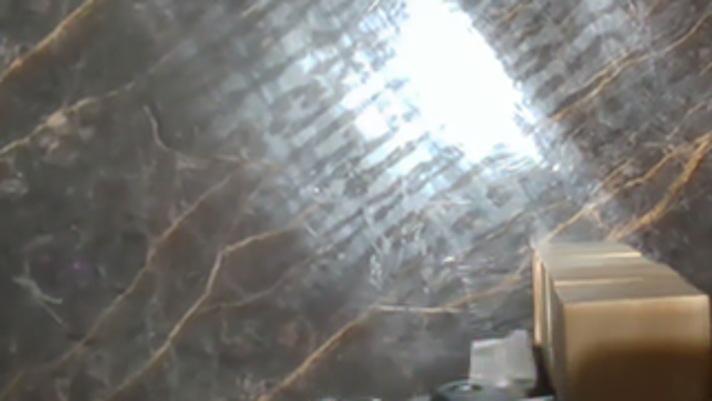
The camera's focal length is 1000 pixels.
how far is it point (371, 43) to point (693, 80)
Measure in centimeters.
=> Approx. 11.3 centimeters
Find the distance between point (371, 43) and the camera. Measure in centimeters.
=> Approx. 35.3 centimeters
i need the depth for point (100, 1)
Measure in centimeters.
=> Approx. 36.6 centimeters
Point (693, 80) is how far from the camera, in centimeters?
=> Approx. 33.7 centimeters
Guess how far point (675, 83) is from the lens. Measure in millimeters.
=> Approx. 338 millimeters
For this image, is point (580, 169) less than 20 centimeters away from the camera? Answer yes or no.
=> No
